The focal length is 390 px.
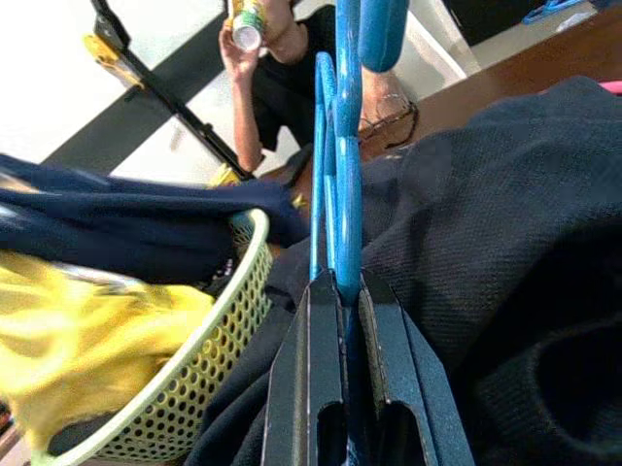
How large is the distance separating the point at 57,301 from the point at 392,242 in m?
0.248

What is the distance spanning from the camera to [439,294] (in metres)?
0.102

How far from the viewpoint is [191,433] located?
0.259m

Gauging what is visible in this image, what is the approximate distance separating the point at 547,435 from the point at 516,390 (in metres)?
0.010

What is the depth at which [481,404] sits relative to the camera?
0.098 meters

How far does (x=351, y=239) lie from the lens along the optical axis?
92 millimetres

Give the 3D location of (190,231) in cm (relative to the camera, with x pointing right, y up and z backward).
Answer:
(-11.3, -0.2, -36.9)

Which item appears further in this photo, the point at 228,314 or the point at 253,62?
the point at 253,62

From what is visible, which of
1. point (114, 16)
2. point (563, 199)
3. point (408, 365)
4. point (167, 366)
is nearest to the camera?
point (408, 365)

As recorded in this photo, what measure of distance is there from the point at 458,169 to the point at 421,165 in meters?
0.019

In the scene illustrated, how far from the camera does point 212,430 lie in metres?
0.160

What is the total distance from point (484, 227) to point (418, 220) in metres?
0.022

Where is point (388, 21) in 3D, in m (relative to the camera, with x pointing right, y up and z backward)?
(0.014, 0.039, -0.072)

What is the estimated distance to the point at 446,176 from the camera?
0.135 metres

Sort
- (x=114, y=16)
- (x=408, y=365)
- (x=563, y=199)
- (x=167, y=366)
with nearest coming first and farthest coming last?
(x=408, y=365), (x=563, y=199), (x=167, y=366), (x=114, y=16)

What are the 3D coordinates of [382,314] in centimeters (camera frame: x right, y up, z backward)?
(1.5, -1.8, -8.3)

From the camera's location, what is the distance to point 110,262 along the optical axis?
322 mm

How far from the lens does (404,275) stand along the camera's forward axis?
0.113 meters

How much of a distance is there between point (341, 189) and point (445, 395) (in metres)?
0.049

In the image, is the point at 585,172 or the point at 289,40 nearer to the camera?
the point at 585,172

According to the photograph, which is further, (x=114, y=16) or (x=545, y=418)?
(x=114, y=16)

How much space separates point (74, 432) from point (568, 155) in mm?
318

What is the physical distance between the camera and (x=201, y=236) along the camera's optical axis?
0.376 metres
